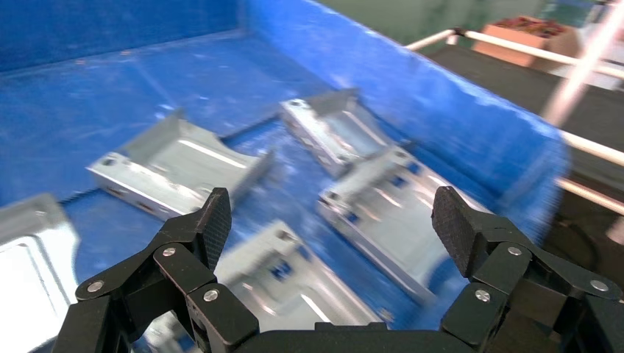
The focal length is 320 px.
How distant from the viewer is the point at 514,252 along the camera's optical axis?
102mm

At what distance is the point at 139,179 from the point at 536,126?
0.34 m

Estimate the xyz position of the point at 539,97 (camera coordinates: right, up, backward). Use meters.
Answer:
(0.800, 0.294, -1.122)

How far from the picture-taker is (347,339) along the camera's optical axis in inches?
2.71

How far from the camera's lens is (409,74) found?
36.4 cm

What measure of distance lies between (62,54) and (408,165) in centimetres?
42.7

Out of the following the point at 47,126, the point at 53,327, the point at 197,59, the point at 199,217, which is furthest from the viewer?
the point at 197,59

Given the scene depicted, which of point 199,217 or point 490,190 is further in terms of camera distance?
point 490,190

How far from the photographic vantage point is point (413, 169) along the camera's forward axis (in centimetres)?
31.6

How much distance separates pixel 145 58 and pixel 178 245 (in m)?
0.40

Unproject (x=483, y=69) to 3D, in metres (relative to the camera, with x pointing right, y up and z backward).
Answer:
(0.691, 0.449, -1.284)

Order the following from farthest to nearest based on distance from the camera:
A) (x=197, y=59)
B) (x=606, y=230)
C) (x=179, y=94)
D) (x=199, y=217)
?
(x=606, y=230), (x=197, y=59), (x=179, y=94), (x=199, y=217)

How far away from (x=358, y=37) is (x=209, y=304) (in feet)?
1.25

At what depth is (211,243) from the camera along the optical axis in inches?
5.01

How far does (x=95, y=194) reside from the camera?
0.27 metres

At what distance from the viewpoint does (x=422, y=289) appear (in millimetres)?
237

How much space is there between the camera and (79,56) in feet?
1.30

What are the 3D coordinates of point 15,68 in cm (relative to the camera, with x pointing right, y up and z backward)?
(-33.9, 12.8, -36.2)

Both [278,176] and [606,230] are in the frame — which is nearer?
[278,176]

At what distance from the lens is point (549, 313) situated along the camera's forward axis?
97 mm

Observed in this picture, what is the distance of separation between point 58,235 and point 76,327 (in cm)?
20.8

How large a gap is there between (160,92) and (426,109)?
307mm

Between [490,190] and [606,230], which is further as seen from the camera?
[606,230]
